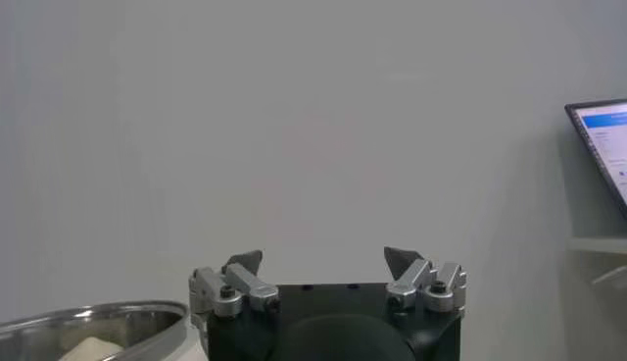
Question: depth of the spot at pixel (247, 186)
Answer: 0.598 meters

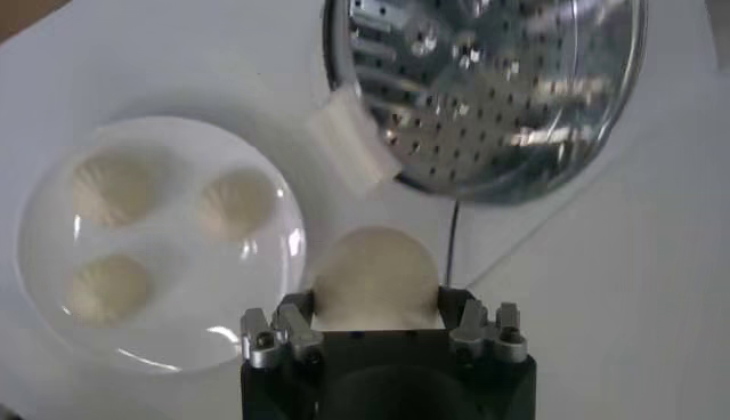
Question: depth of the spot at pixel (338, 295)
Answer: 0.227 meters

